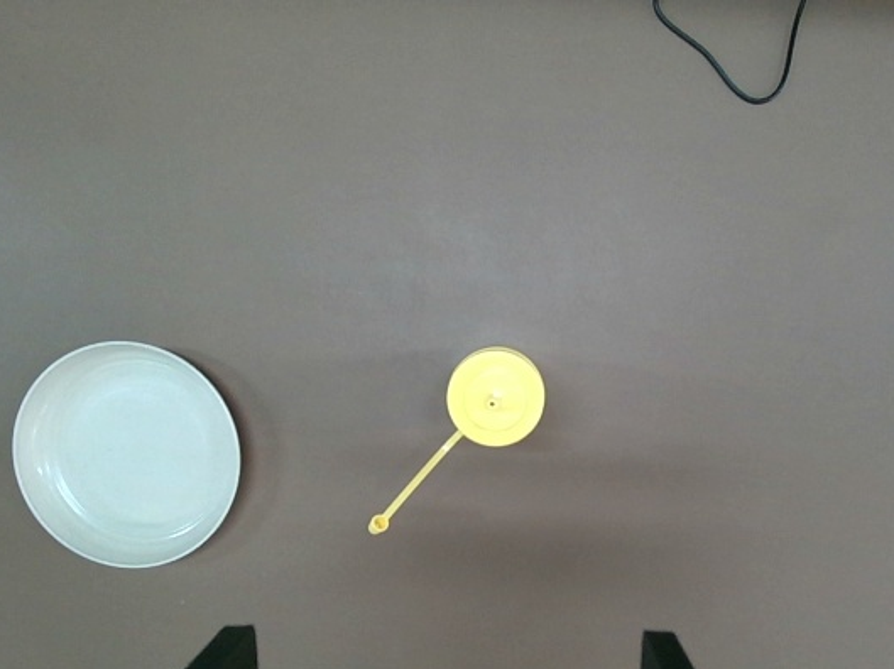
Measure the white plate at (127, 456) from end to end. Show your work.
Real span ~ 19.4 cm
Endpoints: (14, 454), (239, 454)
Apparent span = 239 - 14 = 225 px
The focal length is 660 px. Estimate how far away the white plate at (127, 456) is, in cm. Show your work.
Distance = focal length * real span / apparent span = 660 * 19.4 / 225 = 56.9 cm
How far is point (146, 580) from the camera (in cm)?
59.5
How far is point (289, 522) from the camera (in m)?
0.588
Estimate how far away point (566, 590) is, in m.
0.590
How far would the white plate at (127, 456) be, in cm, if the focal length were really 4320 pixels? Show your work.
Distance = focal length * real span / apparent span = 4320 * 19.4 / 225 = 372.5 cm
